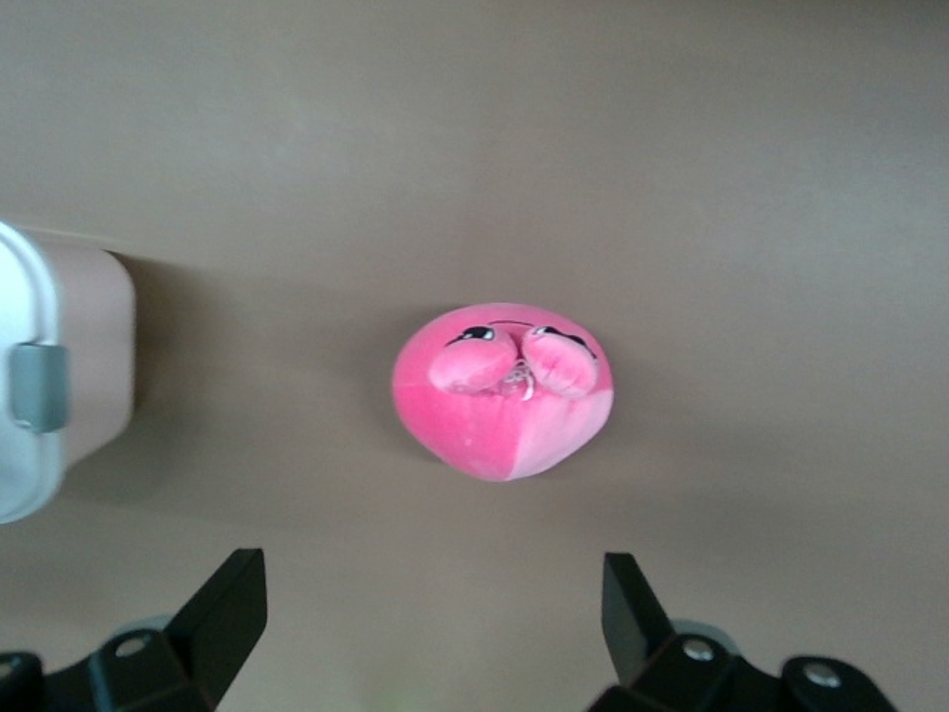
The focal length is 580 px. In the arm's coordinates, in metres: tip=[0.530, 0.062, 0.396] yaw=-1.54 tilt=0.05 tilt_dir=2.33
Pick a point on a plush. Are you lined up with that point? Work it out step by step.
Plush: at (501, 386)
Where the gripper would land: (473, 389)
Gap right in the image ≈ 0.020 m
Gap up in the image ≈ 0.004 m
Image right, in the arm's axes = (cos(yaw), sin(yaw)) = (cos(-1.54), sin(-1.54)) = (0.031, -1.000)
Image up, in the arm's axes = (-sin(yaw), cos(yaw)) = (1.000, 0.031)
Move = gap right · image right + gap up · image up = 0.020 · (0.031, -1.000) + 0.004 · (1.000, 0.031) = (0.005, -0.020) m
New position = tip + move = (0.530, 0.062) + (0.005, -0.020) = (0.535, 0.042) m
Length of the move = √(0.005² + (-0.020)²) = 0.021 m
Lined up (within 0.02 m)? 0.021 ≥ 0.02, so no
